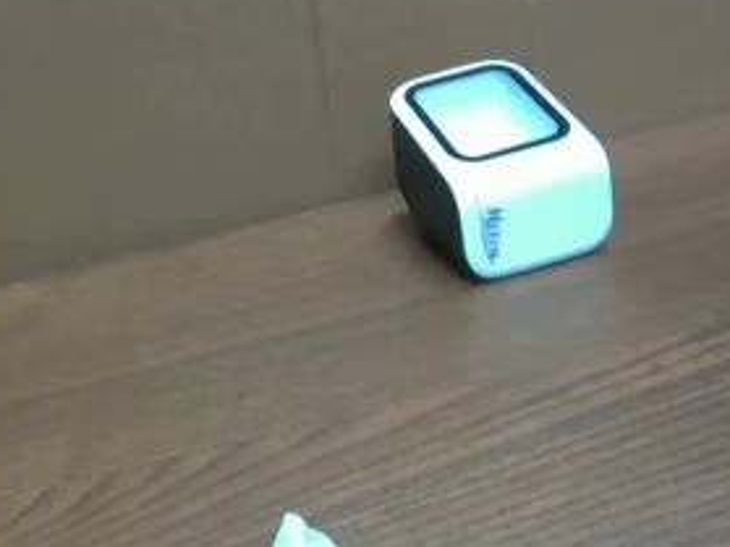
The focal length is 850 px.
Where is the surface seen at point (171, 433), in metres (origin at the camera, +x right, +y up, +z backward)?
(-0.094, -0.078, -0.403)

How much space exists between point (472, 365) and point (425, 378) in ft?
0.08

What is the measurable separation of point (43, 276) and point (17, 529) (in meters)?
0.28

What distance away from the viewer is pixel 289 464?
0.38m

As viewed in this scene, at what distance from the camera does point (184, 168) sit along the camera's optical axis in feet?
1.99

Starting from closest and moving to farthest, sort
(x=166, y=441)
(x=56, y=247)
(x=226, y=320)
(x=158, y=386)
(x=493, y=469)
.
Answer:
(x=493, y=469) → (x=166, y=441) → (x=158, y=386) → (x=226, y=320) → (x=56, y=247)

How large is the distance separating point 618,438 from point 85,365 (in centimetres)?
28.1

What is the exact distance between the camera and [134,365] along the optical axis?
46.6 cm

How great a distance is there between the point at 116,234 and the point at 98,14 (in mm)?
153

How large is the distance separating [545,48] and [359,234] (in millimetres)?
190

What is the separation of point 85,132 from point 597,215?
331 mm

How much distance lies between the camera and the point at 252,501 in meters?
0.36

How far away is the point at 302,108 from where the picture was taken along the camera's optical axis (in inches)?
24.20

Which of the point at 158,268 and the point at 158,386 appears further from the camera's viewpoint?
the point at 158,268

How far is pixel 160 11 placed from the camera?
1.840ft

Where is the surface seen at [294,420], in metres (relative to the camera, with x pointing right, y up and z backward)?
(-0.035, -0.070, -0.406)

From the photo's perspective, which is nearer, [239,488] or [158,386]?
[239,488]

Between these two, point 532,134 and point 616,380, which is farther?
point 532,134

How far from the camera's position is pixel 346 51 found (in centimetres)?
60.7

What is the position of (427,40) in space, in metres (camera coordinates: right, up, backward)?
(0.038, 0.158, -0.621)

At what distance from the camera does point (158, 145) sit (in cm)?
59.4

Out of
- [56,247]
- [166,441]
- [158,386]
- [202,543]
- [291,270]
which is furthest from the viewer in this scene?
[56,247]

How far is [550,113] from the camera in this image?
0.53 m
